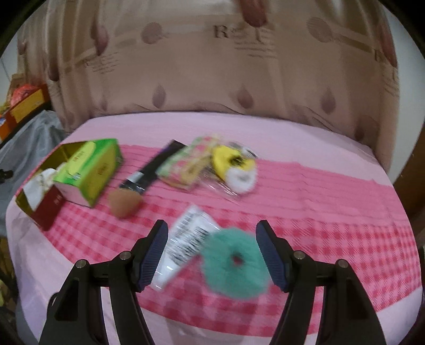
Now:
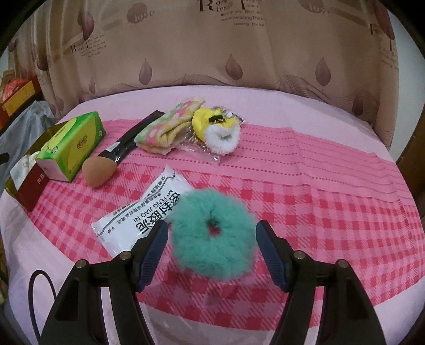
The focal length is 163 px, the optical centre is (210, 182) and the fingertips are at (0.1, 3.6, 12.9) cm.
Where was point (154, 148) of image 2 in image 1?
[177, 184]
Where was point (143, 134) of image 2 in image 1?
[166, 169]
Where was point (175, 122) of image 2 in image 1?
[197, 160]
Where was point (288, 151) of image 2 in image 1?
[295, 187]
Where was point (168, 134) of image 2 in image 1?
[192, 172]
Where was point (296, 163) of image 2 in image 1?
[302, 199]
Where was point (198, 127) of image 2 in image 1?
[219, 167]
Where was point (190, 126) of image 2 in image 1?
[210, 164]
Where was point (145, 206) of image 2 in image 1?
[177, 241]
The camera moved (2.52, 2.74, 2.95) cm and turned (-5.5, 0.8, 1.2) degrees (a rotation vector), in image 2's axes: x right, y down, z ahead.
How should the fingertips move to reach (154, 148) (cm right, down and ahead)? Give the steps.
Same point in image 1: (177, 184)
Lens distortion: too large to triangulate
Estimated depth ≈ 22.0 cm
Right of the camera ≈ -8.0 cm
Down from the camera ≈ -4.8 cm
Offset = (right, down, depth) − fingertips = (-8.0, -4.8, 22.0) − (0.1, 3.6, 12.9) = (-8.1, -8.4, 9.1) cm
Between the fingers? no
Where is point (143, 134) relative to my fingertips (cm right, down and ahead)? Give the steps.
Same point in image 1: (166, 169)
Lens distortion: too large to triangulate
Estimated depth ≈ 21.7 cm
Right of the camera ≈ -9.8 cm
Down from the camera ≈ -6.9 cm
Offset = (right, down, depth) − fingertips = (-9.8, -6.9, 21.7) − (0.1, 3.6, 12.9) = (-9.9, -10.5, 8.8) cm
Between the fingers? no
